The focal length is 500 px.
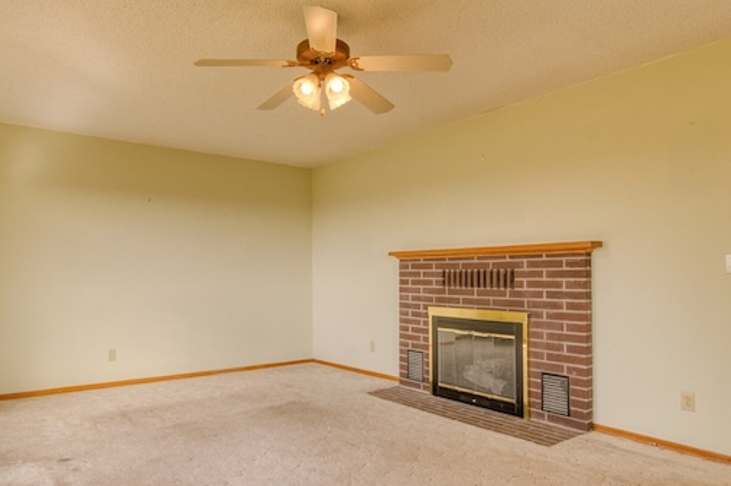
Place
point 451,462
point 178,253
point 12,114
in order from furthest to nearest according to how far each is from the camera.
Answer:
point 178,253 > point 12,114 > point 451,462

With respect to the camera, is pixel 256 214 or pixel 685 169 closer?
pixel 685 169

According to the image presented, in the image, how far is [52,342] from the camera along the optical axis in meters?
4.39

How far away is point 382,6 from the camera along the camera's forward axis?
2.52 metres

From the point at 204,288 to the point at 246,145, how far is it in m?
1.61

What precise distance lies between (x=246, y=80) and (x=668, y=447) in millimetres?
3574

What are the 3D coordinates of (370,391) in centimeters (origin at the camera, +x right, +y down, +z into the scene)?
(4, 138, 457)

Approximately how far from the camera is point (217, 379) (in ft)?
16.5

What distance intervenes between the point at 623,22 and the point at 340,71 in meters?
1.58

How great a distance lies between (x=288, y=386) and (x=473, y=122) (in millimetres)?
2970

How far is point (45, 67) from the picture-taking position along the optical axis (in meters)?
3.13

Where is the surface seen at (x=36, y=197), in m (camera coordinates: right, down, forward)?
(-3.01, -0.42, 4.41)

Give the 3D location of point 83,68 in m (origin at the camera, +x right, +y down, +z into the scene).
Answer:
(-1.83, -1.12, 3.16)

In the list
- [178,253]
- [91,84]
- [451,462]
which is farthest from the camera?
[178,253]

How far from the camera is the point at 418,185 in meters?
4.90

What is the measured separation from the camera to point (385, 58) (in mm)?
2356

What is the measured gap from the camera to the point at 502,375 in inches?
155

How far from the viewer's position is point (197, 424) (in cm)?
348

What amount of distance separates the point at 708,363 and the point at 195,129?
4.26 m

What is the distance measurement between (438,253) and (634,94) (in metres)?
1.88

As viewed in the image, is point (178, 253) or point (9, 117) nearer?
point (9, 117)

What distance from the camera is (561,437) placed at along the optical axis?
328cm
